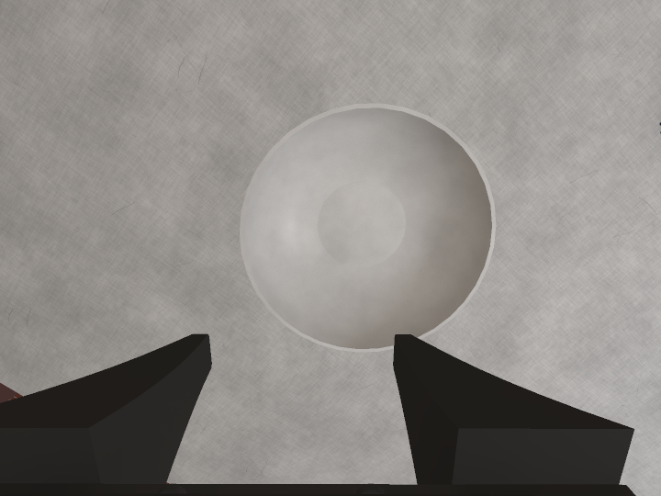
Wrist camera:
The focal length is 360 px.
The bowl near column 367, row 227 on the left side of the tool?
no
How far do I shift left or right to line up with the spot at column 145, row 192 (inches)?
left: 6 inches
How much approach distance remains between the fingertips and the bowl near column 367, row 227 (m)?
0.20 meters
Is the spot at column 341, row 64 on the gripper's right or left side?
right
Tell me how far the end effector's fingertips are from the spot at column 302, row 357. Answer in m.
0.25 meters
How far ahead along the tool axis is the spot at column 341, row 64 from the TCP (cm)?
20 centimeters
